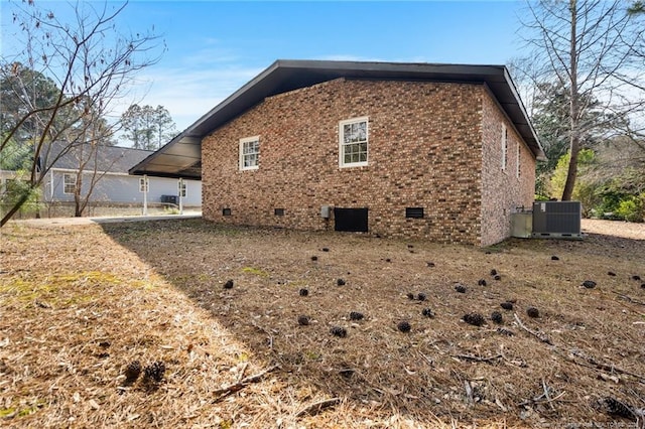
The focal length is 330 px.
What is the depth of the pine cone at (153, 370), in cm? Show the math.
Edge pixels: (143, 371), (165, 371)
Actual size ≈ 12.5 cm
Apparent size = 165 - 143 = 22 px
Depth = focal length * actual size / apparent size = 330 * 12.5 / 22 = 187.5 cm
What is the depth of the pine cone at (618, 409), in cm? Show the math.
Edge pixels: (602, 402), (636, 418)
Actual size ≈ 18.6 cm
Apparent size = sqrt((636 - 602)^2 + (418 - 402)^2) = 38 px
Depth = focal length * actual size / apparent size = 330 * 18.6 / 38 = 161.5 cm
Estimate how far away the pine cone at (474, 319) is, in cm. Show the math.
Edge pixels: (462, 317), (484, 321)
Actual size ≈ 19.2 cm
Apparent size = sqrt((484 - 462)^2 + (321 - 317)^2) = 22 px
Depth = focal length * actual size / apparent size = 330 * 19.2 / 22 = 288.0 cm
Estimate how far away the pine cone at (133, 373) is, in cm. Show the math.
Edge pixels: (138, 360), (127, 382)
Actual size ≈ 13.6 cm
Apparent size = sqrt((138 - 127)^2 + (382 - 360)^2) = 25 px
Depth = focal length * actual size / apparent size = 330 * 13.6 / 25 = 179.5 cm
